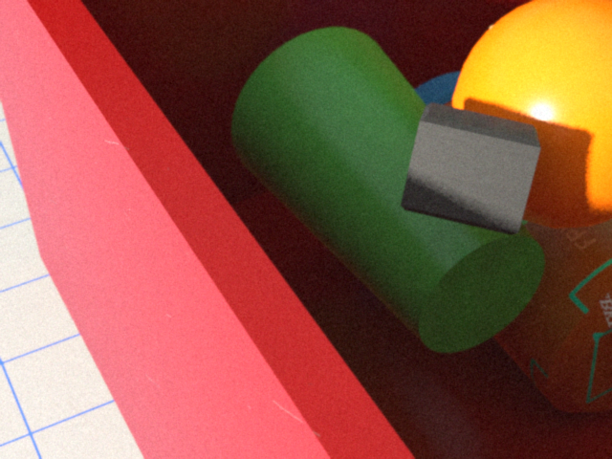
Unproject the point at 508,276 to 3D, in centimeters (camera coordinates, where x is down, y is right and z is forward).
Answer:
(1.5, 6.3, 34.0)

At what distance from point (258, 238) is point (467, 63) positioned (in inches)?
6.45

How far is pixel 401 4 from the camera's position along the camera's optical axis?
0.46m

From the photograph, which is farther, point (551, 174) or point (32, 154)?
point (32, 154)

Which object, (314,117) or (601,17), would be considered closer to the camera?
(601,17)

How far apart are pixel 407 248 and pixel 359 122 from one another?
5.0cm

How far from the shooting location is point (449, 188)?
28.0cm

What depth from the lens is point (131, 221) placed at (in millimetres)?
266

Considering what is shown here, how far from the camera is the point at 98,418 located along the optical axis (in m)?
0.40

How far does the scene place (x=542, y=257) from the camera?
13.52 inches

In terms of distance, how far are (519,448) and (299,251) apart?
0.13 metres

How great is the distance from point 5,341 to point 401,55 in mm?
204

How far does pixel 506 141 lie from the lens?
0.28m

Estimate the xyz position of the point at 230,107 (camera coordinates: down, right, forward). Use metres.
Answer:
(-0.050, -0.031, 0.445)

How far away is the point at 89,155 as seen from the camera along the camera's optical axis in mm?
286

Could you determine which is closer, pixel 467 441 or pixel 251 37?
pixel 467 441

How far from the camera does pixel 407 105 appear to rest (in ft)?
1.20
